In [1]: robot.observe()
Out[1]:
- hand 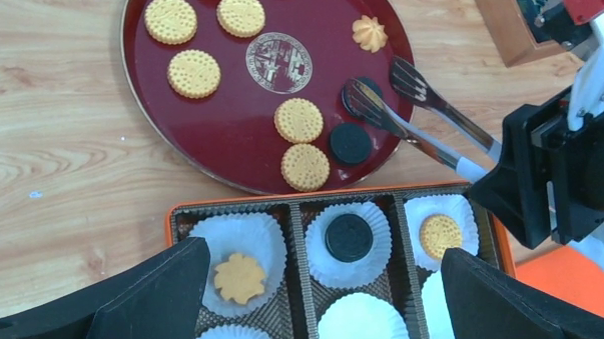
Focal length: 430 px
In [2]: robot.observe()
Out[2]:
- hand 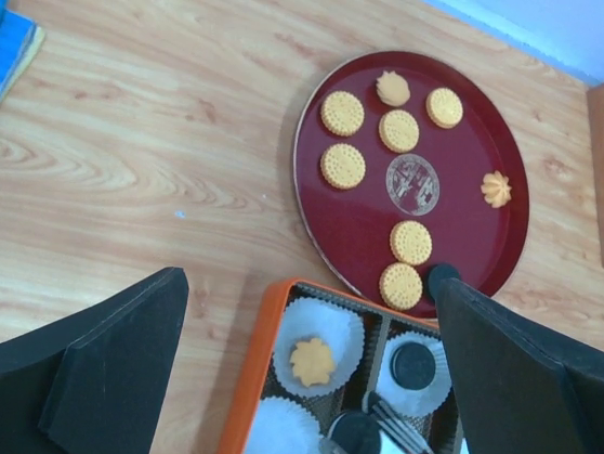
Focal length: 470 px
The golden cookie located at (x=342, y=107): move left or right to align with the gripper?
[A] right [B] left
[B]
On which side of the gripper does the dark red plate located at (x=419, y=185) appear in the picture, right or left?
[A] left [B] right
[B]
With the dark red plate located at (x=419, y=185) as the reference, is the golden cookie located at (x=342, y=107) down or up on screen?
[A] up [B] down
[A]
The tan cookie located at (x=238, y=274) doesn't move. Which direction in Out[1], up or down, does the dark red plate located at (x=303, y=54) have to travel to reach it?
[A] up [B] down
[B]
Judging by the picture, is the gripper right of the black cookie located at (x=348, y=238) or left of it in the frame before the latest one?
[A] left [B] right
[A]
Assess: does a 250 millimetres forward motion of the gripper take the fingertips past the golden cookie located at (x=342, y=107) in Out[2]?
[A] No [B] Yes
[A]
